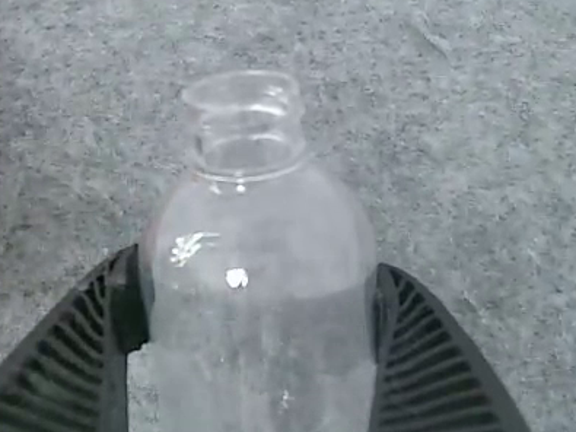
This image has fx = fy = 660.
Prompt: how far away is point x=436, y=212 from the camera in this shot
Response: 24.5 cm

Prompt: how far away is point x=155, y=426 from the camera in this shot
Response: 21.1 cm

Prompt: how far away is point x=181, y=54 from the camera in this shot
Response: 27.8 cm

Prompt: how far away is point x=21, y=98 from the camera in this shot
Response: 26.8 cm

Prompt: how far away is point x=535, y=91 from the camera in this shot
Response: 27.0 cm

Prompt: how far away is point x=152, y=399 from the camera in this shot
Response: 21.4 cm

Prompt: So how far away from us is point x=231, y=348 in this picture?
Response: 13.6 cm

